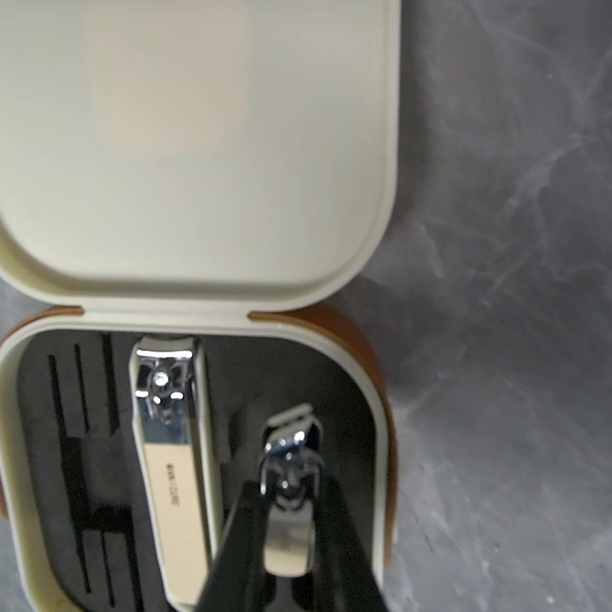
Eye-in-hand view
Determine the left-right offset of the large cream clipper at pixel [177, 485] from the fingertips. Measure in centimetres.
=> Left by 2.5 centimeters
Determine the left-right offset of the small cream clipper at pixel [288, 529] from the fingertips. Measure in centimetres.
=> Right by 0.4 centimeters
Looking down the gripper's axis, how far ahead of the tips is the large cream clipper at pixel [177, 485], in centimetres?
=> 1.5 centimeters
